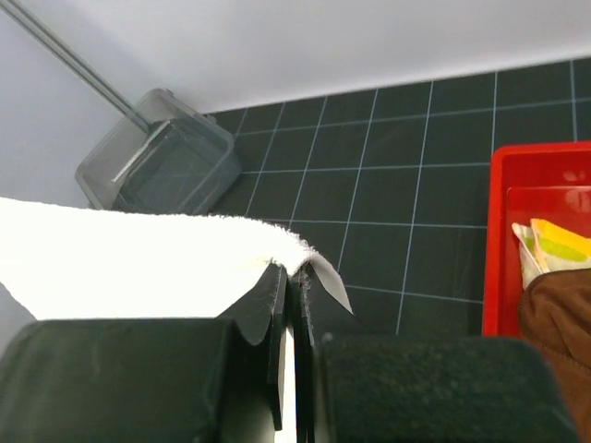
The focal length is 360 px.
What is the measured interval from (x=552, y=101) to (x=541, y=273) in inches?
11.64

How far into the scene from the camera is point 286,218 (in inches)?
26.10

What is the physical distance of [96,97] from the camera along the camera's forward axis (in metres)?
0.939

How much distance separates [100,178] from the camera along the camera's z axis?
3.029 feet

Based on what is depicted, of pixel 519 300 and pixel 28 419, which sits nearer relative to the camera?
pixel 28 419

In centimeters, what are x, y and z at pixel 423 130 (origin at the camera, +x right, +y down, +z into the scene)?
(21.9, -15.7, 62.4)

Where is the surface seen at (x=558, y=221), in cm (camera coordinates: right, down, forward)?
(33.8, 0.1, 46.3)

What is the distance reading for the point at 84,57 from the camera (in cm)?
87.5

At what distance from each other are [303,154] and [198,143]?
1.000 feet

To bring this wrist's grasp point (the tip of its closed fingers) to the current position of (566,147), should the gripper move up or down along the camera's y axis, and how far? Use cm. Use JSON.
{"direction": "up", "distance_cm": 10.7}

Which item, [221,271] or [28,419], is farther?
[221,271]

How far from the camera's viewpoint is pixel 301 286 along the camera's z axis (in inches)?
4.26

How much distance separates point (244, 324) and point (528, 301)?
1.411 ft

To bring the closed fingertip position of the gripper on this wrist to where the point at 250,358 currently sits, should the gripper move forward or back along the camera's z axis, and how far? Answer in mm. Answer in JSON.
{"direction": "back", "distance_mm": 104}

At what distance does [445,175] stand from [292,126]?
1.128 feet

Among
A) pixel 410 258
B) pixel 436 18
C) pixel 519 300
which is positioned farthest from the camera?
pixel 436 18

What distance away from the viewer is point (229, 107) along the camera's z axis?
2.967 feet

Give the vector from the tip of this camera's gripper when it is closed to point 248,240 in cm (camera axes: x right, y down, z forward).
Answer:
(-1.7, -1.0, 0.1)

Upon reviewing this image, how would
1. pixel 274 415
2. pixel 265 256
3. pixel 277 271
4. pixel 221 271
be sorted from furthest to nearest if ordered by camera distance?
pixel 221 271
pixel 265 256
pixel 277 271
pixel 274 415

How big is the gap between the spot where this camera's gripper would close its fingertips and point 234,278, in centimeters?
3.0

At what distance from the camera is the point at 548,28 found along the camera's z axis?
21.77 inches

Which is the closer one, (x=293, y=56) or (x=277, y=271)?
(x=277, y=271)

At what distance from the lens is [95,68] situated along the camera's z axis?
90.4cm

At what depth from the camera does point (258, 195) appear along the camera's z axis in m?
0.722

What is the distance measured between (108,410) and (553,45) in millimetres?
754

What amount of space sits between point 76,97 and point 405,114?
79.4cm

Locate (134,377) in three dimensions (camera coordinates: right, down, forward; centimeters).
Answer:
(-1.4, 1.4, 3.1)
